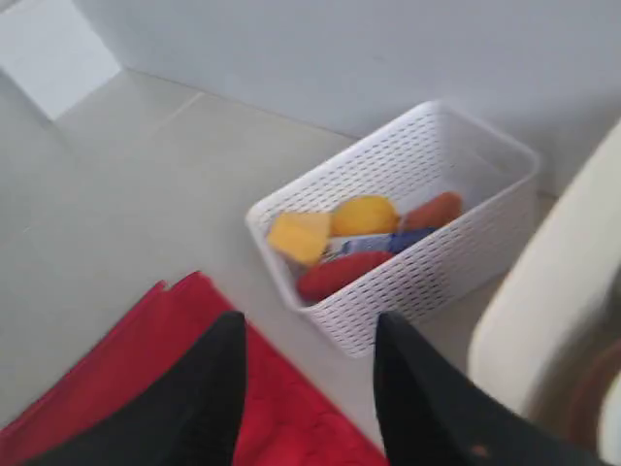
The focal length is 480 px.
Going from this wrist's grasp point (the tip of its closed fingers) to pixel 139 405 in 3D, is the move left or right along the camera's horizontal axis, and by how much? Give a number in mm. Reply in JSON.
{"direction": "left", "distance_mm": 28}

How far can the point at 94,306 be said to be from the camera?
592 mm

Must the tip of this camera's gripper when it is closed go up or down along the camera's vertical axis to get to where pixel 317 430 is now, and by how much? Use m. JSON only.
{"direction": "down", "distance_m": 0.128}

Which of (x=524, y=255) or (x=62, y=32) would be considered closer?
(x=524, y=255)

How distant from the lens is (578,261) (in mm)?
262

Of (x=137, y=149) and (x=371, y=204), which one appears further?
(x=137, y=149)

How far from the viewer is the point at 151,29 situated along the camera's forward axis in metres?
0.848

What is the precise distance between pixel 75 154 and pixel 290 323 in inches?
28.18

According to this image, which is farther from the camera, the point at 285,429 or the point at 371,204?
the point at 371,204

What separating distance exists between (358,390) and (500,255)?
0.154 meters

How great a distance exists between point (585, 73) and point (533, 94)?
0.150 ft

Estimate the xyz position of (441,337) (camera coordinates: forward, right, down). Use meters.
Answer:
(0.378, 0.104, 0.097)

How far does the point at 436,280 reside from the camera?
36.3 cm

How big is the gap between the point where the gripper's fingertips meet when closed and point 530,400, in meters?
0.192

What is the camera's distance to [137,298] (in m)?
0.569

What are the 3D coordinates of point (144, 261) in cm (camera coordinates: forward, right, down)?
(61.5, -21.1, 6.1)

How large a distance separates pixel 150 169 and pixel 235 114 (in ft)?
0.544

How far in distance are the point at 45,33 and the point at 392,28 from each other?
996 millimetres

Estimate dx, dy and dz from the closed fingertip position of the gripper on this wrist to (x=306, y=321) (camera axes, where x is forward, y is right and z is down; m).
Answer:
(0.324, -0.004, 0.066)

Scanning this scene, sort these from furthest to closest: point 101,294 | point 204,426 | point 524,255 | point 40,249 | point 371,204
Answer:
point 40,249
point 101,294
point 371,204
point 524,255
point 204,426

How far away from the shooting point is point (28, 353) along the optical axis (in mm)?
582

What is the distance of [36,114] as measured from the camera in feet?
3.993

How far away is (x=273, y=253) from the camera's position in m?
0.401

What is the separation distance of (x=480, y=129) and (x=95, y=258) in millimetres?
531

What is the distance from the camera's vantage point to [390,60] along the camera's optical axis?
44.7cm

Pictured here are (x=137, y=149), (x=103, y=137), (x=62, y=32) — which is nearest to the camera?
(x=137, y=149)

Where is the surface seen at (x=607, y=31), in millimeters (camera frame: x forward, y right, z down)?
(286, 177, -108)
